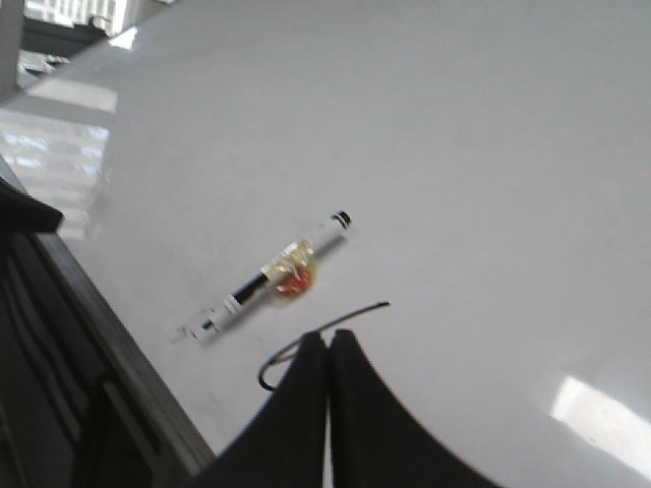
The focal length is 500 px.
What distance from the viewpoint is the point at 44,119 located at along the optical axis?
0.745 metres

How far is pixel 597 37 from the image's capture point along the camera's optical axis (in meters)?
0.474

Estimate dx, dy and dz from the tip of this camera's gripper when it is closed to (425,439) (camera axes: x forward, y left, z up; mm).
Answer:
(-46, -13, 2)

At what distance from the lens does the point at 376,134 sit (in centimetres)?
48.7

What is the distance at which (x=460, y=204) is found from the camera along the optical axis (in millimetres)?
399

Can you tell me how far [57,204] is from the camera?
0.575 m

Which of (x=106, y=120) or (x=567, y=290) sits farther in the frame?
(x=106, y=120)

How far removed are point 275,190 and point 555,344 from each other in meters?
0.279

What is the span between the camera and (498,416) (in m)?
0.291

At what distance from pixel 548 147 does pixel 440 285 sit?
153 mm

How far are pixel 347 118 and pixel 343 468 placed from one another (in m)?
0.475

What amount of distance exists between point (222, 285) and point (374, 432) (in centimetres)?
35.6

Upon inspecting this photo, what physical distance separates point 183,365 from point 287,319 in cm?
8.3

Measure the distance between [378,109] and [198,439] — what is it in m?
0.349

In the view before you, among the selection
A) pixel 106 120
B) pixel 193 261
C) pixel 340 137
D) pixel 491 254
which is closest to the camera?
pixel 491 254

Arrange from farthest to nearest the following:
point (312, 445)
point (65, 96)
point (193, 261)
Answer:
point (65, 96) → point (193, 261) → point (312, 445)

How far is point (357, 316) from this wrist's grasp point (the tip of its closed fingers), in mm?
245

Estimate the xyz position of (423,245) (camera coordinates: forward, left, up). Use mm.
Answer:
(384, -73, -9)

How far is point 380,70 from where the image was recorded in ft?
1.821

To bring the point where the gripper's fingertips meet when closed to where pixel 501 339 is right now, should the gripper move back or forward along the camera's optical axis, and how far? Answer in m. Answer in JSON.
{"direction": "forward", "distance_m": 0.201}

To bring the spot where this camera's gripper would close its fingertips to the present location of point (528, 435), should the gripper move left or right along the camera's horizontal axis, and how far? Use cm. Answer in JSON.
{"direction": "right", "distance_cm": 11.0}

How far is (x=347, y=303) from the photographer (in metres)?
0.370

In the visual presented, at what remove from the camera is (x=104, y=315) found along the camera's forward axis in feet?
1.396

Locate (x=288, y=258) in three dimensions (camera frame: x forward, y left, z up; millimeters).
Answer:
(401, 33, -20)

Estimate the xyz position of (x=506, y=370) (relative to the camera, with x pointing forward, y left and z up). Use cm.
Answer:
(30.5, -10.8, -8.4)

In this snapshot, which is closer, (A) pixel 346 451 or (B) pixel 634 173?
(A) pixel 346 451
